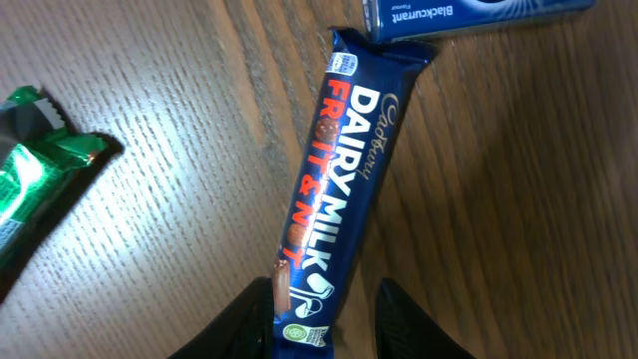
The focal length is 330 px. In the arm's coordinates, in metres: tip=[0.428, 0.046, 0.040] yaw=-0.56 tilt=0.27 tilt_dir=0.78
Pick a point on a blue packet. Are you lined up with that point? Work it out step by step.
Blue packet: at (373, 71)
Going straight down, the gripper lands at: (313, 248)
Error right in the picture ≈ 0.022 m
Error up in the picture ≈ 0.068 m
Picture right, in the arm's axes = (cos(yaw), sin(yaw)) = (cos(-0.56), sin(-0.56)) = (0.847, -0.531)
Picture up, in the arm's axes = (-sin(yaw), cos(yaw)) = (0.531, 0.847)
Move = error right × picture right + error up × picture up = 0.022 × (0.847, -0.531) + 0.068 × (0.531, 0.847) = (0.055, 0.046) m
New position = tip + move = (0.428, 0.046) + (0.055, 0.046) = (0.483, 0.092) m
Length of the move = √(0.055² + 0.046²) = 0.072 m
Lined up (within 0.02 m)? 0.072 ≥ 0.02, so no
